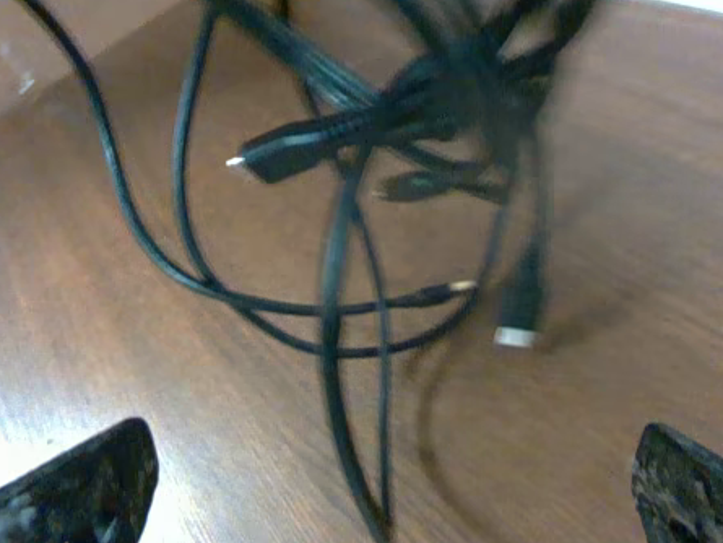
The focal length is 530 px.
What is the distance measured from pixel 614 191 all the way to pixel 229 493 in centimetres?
27.8

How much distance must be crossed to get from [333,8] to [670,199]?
0.425m

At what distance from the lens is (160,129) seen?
0.534m

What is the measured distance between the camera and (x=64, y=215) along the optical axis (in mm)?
496

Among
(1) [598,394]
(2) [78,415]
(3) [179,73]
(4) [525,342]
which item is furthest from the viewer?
(3) [179,73]

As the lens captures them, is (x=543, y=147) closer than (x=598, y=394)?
No

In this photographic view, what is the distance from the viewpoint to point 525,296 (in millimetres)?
287

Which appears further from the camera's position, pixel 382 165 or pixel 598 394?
pixel 382 165

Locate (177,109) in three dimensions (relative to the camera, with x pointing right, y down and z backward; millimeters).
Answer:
(-186, -165, -547)

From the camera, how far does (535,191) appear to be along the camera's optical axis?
12.97 inches

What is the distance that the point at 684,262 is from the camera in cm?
26.8

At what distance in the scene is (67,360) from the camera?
379 mm

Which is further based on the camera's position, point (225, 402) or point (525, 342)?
point (225, 402)

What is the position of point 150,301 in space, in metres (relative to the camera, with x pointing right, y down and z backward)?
(-0.151, 0.022, -0.388)

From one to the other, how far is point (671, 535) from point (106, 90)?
698 millimetres

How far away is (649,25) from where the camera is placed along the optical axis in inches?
15.32

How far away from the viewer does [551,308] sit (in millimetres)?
279

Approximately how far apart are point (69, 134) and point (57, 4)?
0.633ft

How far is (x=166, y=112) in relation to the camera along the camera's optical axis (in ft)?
1.805

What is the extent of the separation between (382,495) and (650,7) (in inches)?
16.30

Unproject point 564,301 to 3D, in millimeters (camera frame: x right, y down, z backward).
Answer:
(110, 16, -279)

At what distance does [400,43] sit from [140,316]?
12.93 inches

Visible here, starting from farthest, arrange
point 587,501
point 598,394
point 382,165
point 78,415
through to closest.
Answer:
point 382,165, point 78,415, point 598,394, point 587,501
